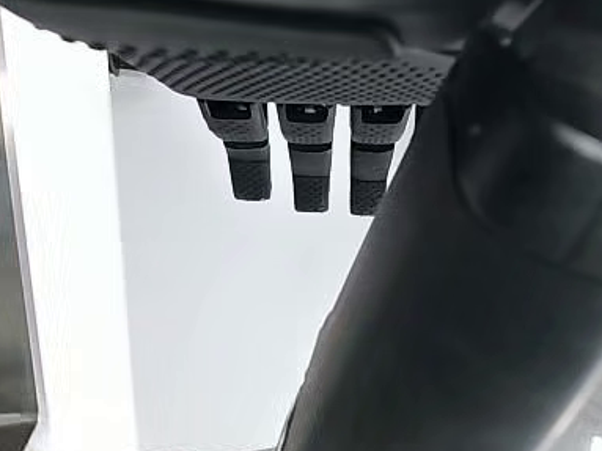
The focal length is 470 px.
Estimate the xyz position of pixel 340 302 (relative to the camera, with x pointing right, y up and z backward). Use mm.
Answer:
(5, -10, -60)

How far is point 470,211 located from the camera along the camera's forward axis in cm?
4.5

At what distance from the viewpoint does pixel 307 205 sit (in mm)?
200

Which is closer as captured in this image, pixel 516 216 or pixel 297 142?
pixel 516 216

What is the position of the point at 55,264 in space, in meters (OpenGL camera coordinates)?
(-0.268, -0.044, -0.542)

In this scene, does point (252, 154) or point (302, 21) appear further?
point (252, 154)

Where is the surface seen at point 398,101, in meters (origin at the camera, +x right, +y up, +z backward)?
(0.018, 0.023, -0.085)

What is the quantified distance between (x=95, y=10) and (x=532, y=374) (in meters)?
0.061

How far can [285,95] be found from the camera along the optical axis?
8.8 cm

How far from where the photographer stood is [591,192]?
4.2 centimetres

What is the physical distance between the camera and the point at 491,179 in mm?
44

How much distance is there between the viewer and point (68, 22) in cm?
5.6

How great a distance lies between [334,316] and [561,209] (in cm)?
3.1

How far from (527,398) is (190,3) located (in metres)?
0.056

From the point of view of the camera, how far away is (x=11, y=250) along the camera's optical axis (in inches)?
15.75

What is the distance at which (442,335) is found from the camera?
0.161 ft

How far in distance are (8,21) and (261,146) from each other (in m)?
0.362

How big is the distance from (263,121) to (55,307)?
19.06 inches

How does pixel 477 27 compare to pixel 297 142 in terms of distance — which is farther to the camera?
pixel 297 142

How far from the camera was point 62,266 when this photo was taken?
1.861ft

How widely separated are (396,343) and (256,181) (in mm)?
134
